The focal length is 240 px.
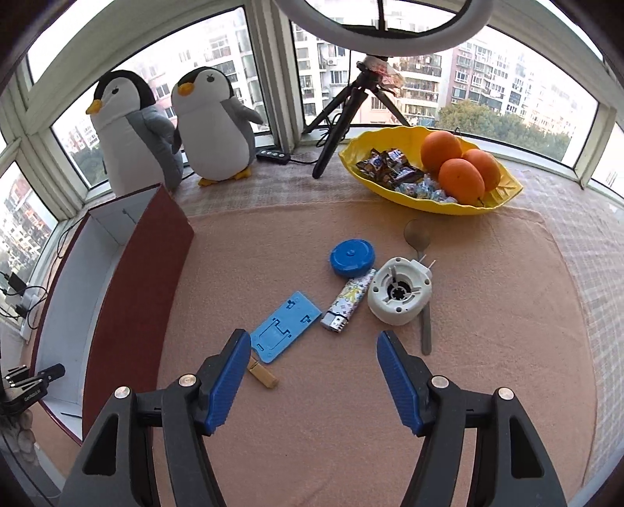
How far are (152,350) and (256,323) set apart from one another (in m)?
0.133

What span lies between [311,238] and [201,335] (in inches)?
7.14

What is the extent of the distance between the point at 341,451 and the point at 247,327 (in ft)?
0.530

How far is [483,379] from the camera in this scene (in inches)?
7.43

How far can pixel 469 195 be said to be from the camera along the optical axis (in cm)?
27.1

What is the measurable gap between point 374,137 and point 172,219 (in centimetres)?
34.2

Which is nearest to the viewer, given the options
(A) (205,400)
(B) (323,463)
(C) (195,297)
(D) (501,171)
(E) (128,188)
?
(A) (205,400)

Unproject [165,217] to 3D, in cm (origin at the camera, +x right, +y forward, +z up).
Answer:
(-18.8, 26.0, 6.8)

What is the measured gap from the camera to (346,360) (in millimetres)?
223

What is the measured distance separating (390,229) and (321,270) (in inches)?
4.24

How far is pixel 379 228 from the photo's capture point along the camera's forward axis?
0.304m

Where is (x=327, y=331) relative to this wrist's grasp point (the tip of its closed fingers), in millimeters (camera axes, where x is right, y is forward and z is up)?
(14, 112, -25)

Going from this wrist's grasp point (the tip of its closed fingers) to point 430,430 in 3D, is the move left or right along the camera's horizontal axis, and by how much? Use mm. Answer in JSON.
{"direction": "right", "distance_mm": 36}

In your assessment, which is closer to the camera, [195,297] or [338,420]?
[338,420]

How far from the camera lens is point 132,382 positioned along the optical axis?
178mm

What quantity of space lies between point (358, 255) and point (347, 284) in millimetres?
33

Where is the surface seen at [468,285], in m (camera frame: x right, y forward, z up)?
(0.189, 0.248, -0.018)

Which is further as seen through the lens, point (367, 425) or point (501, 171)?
point (501, 171)

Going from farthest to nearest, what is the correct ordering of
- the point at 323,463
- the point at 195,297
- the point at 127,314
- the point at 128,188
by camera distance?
the point at 128,188, the point at 195,297, the point at 127,314, the point at 323,463

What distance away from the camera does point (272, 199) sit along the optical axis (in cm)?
35.7

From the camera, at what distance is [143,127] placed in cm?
28.8

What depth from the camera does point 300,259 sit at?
0.956 feet

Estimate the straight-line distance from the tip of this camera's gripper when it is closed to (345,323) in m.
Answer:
0.114

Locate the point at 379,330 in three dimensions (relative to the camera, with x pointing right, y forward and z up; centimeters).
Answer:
(6.8, 23.6, -6.1)

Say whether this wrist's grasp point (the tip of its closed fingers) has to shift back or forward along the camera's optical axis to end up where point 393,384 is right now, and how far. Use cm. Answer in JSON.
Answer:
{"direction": "back", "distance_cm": 4.5}

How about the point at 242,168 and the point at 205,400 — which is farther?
the point at 242,168

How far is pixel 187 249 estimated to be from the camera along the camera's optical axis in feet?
1.039
